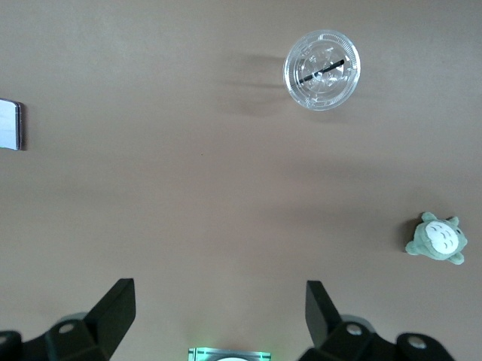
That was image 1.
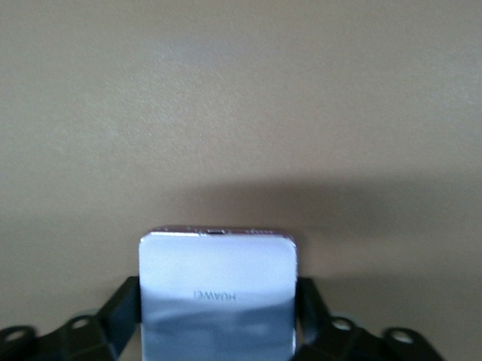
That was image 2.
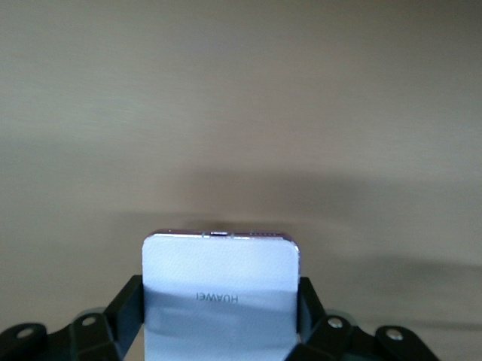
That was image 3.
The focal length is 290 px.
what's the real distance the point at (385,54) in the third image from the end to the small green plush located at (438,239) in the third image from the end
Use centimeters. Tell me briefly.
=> approx 34.9 centimetres
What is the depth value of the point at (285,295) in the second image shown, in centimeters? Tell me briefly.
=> Somewhere near 13.2 centimetres.
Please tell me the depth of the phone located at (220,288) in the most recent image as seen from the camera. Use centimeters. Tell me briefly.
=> About 13.5 centimetres from the camera.
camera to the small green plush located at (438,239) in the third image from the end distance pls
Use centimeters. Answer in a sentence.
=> The camera is 53.4 centimetres from the small green plush located at (438,239) in the third image from the end.
